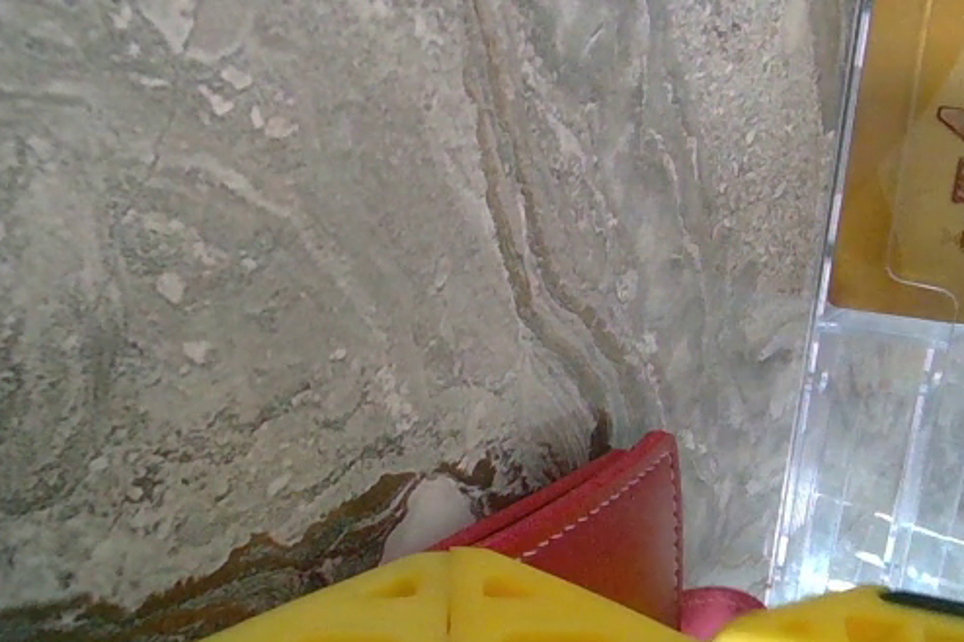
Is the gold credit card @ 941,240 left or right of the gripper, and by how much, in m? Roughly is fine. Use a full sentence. Lining my fingers up with the gold credit card @ 941,240 takes a sideways move of 0.12 m right.
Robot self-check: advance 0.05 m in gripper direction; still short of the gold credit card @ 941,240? yep
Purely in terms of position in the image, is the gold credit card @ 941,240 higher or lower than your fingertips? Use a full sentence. The gold credit card @ 941,240 is higher in the image.
